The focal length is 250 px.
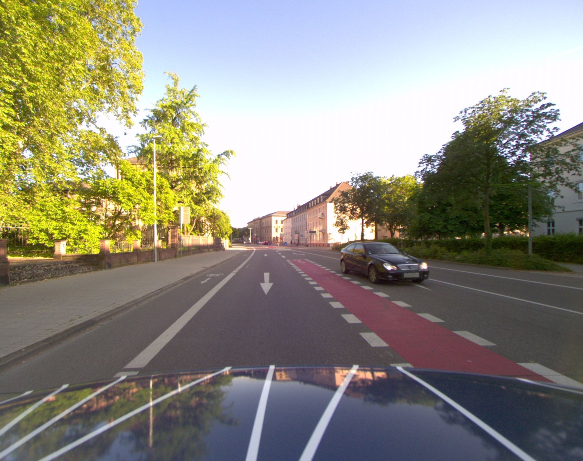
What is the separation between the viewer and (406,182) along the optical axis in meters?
43.4

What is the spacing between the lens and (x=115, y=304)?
600cm

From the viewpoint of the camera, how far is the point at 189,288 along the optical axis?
857cm

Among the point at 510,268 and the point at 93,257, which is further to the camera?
the point at 510,268

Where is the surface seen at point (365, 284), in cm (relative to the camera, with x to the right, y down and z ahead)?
(260, 196, 904)

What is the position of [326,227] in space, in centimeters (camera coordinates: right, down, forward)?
(842, -66, 6244)

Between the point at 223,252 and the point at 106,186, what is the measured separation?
19001mm

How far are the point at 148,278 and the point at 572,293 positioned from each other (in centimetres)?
1447

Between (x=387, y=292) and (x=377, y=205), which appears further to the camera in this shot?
(x=377, y=205)

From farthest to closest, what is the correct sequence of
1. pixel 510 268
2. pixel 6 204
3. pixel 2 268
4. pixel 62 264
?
pixel 6 204
pixel 510 268
pixel 62 264
pixel 2 268

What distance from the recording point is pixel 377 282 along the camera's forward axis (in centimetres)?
951

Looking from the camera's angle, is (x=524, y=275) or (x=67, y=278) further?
(x=524, y=275)

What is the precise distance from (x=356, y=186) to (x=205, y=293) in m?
28.5

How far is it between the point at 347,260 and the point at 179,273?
8179 mm

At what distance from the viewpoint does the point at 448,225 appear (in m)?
28.5

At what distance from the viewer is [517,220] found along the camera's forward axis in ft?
84.0

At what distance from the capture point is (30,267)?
904cm

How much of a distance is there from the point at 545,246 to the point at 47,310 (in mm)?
25286

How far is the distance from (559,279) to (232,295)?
44.7 feet

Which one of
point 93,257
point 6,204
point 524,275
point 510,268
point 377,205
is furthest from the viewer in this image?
point 377,205

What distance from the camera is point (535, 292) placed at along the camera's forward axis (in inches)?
314

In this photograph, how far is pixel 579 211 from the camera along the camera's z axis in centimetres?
3007

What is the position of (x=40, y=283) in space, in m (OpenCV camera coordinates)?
(-8.92, 1.86, 7.99)
